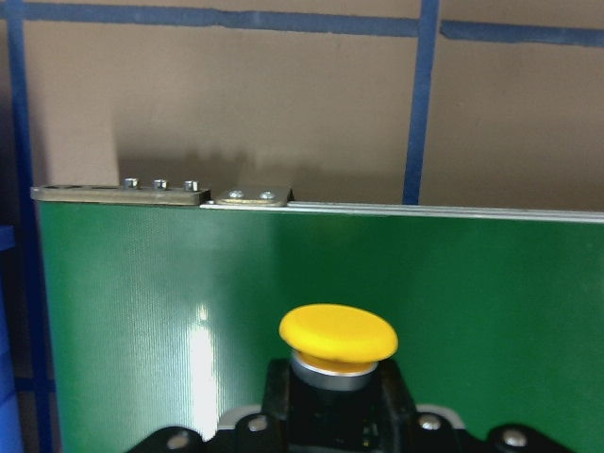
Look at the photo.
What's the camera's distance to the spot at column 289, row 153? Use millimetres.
267 mm
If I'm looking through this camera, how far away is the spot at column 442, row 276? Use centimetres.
20.9 cm
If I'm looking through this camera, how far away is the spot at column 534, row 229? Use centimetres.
20.3 cm
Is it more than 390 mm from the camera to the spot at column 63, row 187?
no
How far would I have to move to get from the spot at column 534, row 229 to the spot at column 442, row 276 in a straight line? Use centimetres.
4.7 cm
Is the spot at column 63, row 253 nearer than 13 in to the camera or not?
yes
